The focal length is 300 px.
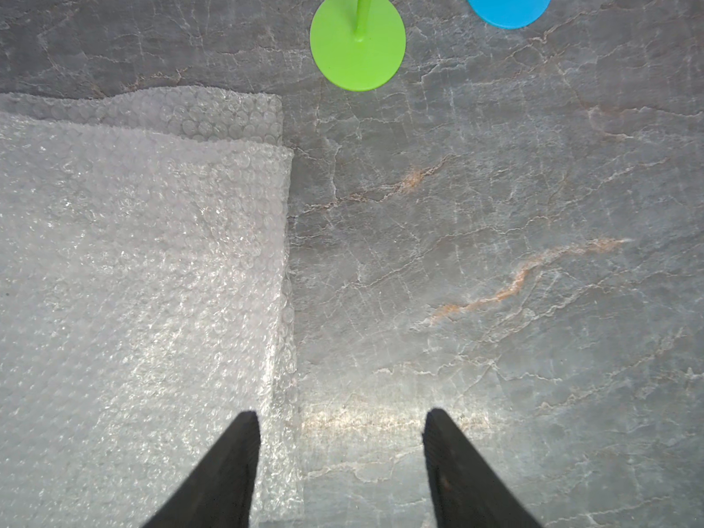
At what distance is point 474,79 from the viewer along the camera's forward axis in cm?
23.9

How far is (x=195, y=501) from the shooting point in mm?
60

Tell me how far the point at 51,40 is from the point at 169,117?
101 millimetres

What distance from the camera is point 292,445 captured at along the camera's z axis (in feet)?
0.734

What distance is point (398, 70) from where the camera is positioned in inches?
9.14

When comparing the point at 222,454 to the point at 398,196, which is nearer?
the point at 222,454

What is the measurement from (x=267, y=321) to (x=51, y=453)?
6.89 inches

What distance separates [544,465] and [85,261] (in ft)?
1.240

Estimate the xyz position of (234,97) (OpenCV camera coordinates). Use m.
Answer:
(-0.086, -0.114, 0.211)

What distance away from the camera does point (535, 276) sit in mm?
245

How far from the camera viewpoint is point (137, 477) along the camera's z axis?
0.203 meters

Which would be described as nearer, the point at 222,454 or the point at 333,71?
the point at 222,454

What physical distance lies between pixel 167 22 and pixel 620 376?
0.439 m

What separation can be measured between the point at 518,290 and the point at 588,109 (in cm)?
14.9

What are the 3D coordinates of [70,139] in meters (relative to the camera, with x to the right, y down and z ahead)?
(-0.201, -0.083, 0.198)

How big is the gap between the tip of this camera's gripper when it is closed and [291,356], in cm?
13.6

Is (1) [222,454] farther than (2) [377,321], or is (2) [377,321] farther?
(2) [377,321]

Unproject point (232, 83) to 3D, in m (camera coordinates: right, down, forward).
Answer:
(-0.091, -0.128, 0.217)

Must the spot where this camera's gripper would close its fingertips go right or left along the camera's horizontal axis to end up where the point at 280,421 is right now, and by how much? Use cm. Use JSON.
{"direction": "left", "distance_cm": 4.9}

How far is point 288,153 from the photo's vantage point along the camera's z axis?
0.222 meters

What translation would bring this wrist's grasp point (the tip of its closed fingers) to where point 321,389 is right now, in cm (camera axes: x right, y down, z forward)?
(-1.8, 4.0, 13.1)

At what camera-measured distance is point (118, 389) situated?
0.203 m

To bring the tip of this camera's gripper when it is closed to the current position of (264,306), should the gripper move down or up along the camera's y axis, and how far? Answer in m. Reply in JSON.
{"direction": "up", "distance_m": 0.020}

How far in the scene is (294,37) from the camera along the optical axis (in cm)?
22.3

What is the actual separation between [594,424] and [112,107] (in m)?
0.437
